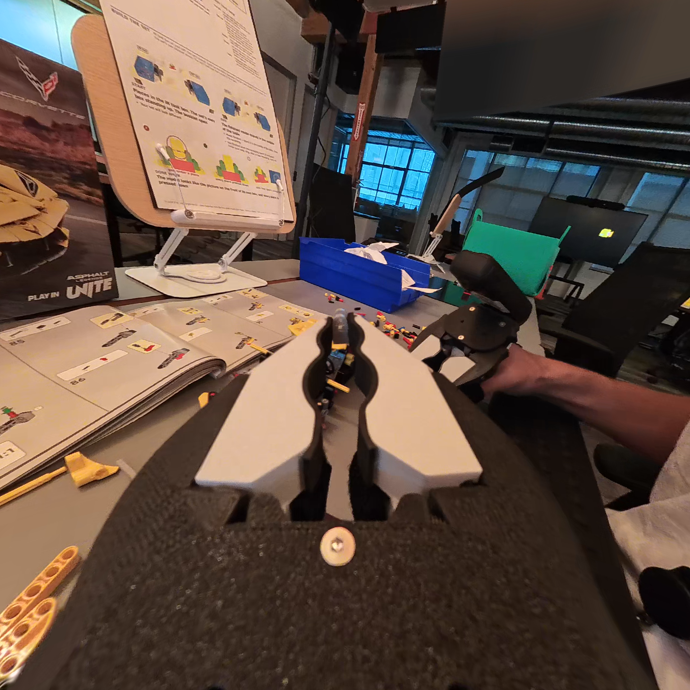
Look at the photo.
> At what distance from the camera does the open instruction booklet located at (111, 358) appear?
~28.6 centimeters
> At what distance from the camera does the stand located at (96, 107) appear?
~34.5 centimeters
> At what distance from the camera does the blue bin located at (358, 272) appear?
~65.2 centimeters
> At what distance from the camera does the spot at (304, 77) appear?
~447.5 centimeters
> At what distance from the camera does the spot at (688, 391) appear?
~282.4 centimeters
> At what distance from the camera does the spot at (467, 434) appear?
~7.5 centimeters
